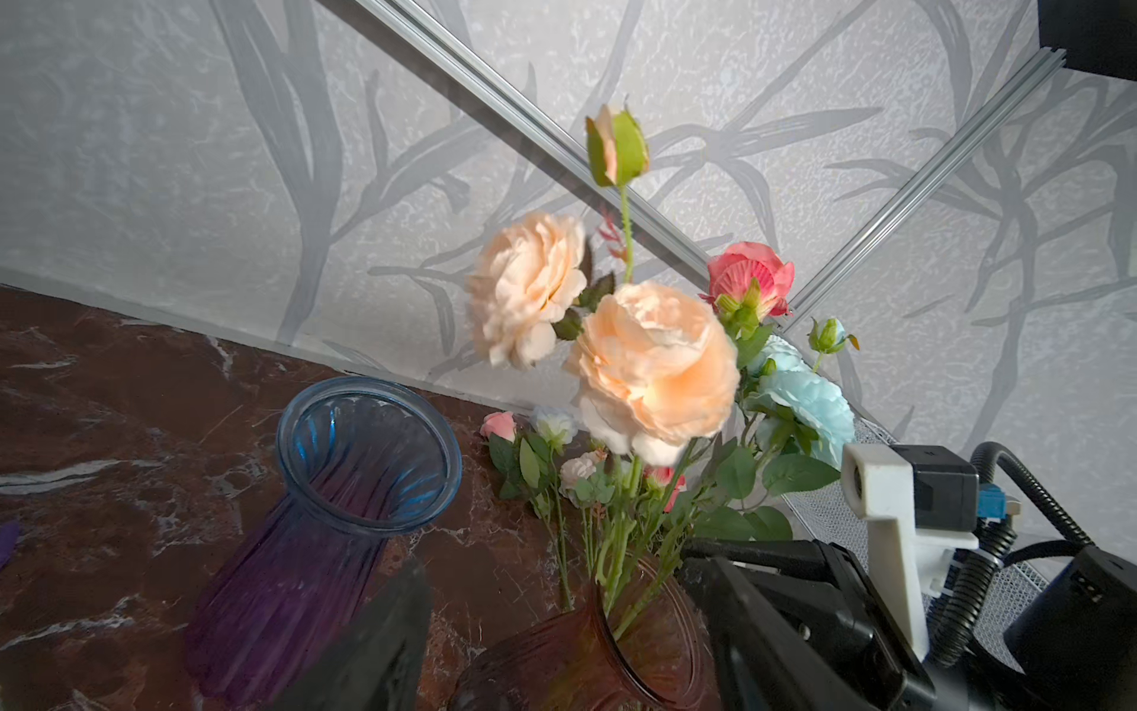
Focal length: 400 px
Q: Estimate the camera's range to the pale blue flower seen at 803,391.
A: 28.9 cm.
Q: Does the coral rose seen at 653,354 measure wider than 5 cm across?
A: Yes.
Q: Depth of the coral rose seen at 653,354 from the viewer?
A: 15.6 cm.
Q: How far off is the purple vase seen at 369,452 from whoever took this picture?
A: 26.5 cm.
